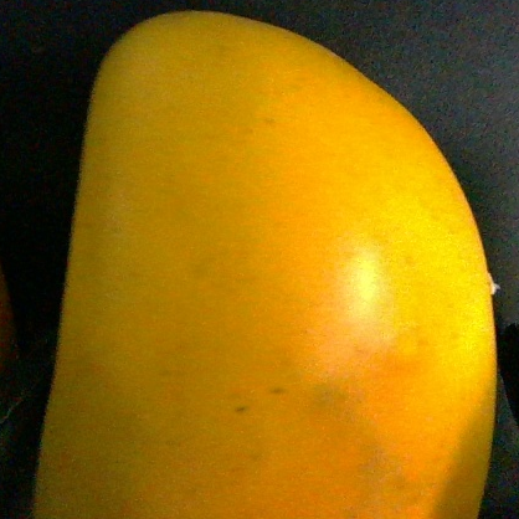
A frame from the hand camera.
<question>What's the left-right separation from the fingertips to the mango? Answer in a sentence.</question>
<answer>It comes to 0.006 metres to the left.</answer>
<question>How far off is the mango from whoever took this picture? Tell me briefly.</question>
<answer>About 0.059 metres from the camera.</answer>
